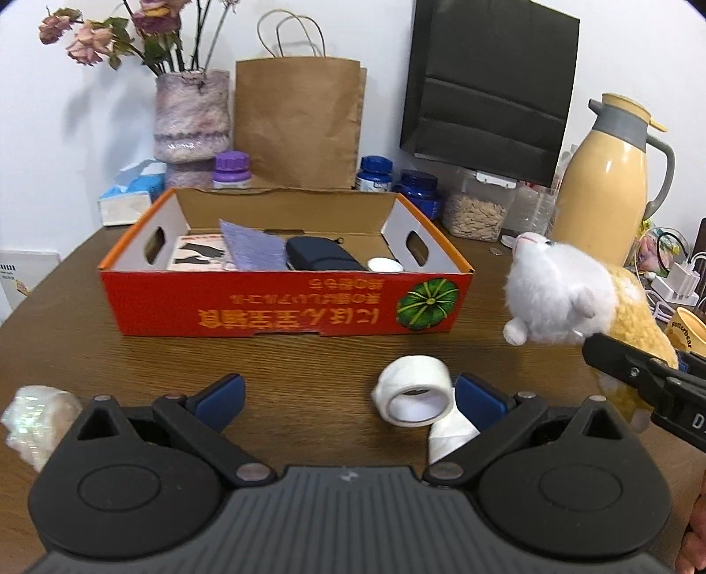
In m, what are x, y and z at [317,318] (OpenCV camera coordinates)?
(-0.028, 0.020, 0.274)

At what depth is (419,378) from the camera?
19.5 centimetres

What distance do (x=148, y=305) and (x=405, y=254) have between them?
0.298 metres

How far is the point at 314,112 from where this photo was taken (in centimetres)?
44.3

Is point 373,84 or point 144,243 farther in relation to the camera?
point 373,84

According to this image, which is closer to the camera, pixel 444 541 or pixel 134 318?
pixel 444 541

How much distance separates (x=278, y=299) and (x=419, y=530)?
0.225 m

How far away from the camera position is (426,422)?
0.707 ft

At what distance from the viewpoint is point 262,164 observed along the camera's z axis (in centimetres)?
49.4

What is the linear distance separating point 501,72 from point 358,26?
0.249m

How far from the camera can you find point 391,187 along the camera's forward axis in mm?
538

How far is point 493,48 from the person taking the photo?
1.169 feet

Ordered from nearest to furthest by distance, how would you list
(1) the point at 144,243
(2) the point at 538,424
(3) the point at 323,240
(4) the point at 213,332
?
(2) the point at 538,424
(4) the point at 213,332
(1) the point at 144,243
(3) the point at 323,240

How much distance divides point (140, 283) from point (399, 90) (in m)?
0.503

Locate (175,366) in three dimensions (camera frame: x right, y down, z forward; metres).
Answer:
(-0.142, 0.058, 0.235)

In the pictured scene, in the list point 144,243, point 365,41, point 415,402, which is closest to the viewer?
point 415,402

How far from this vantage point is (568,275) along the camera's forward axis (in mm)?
126

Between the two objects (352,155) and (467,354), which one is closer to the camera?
(467,354)

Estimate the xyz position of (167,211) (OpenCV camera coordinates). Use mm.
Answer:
(-229, -103, 356)

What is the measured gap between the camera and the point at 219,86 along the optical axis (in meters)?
0.395

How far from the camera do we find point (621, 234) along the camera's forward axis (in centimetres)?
32.4

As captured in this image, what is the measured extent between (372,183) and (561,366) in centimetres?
39.1

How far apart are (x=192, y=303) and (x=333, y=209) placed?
265 mm
